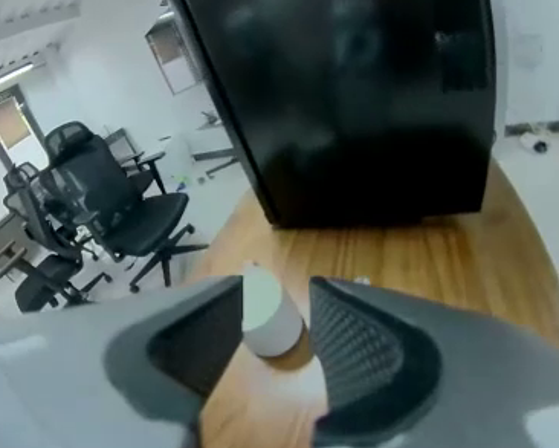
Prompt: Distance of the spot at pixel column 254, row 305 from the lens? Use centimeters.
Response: approximately 26.0 cm

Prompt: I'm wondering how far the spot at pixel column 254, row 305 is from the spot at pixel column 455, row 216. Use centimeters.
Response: approximately 35.0 cm

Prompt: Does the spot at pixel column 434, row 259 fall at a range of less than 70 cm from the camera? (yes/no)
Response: yes

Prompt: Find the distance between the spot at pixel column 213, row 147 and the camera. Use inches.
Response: approximately 106.1 in

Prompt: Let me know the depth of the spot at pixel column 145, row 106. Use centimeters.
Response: approximately 260.1 cm

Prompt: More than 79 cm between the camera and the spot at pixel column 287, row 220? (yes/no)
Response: no

